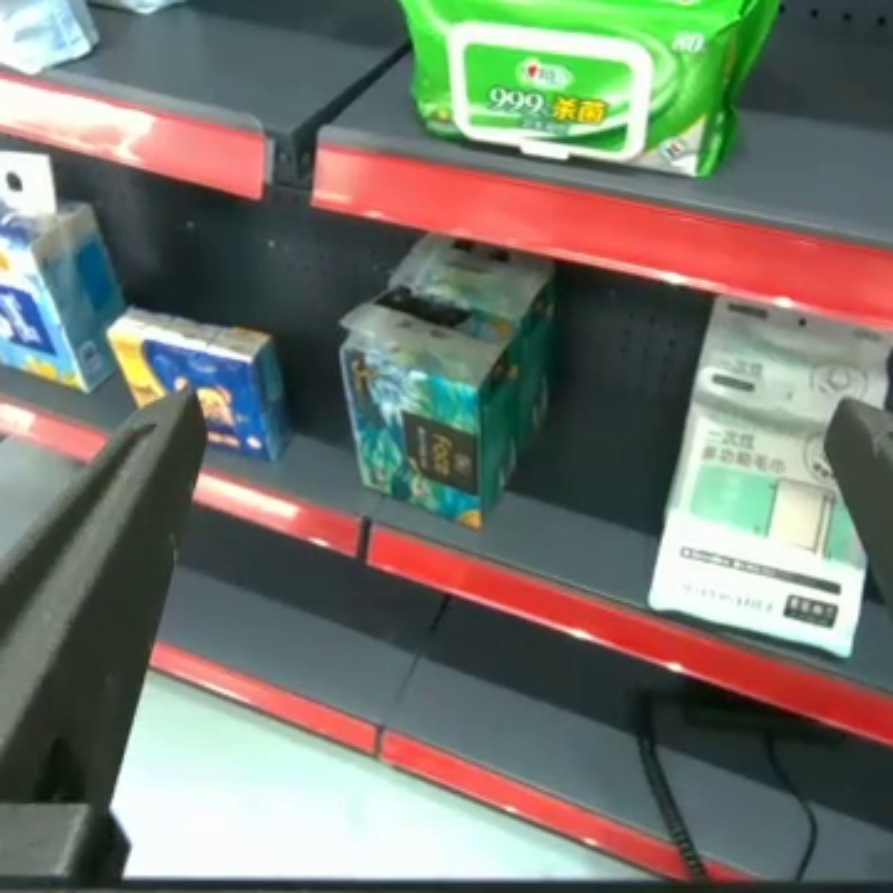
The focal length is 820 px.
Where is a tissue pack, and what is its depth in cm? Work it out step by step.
Location: (177, 355)
Edges: (122, 369), (281, 399)
Apparent size = sqrt((281 - 122)^2 + (399 - 369)^2) = 162 px
True size: about 19.0 cm
Depth = focal length * true size / apparent size = 820 * 19.0 / 162 = 96.2 cm
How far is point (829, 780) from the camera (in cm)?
102.8
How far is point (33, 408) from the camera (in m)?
1.070
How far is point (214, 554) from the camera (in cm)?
136.5
